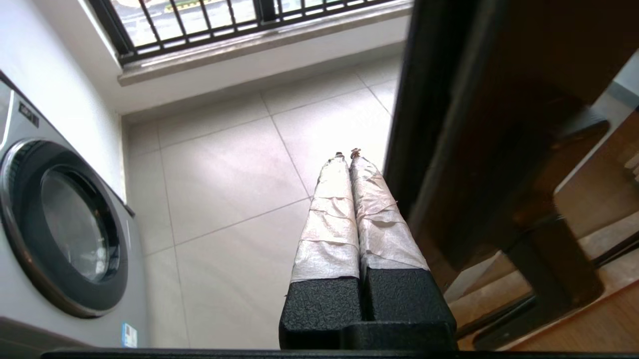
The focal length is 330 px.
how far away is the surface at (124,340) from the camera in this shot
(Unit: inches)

Approximately 39.4 inches.

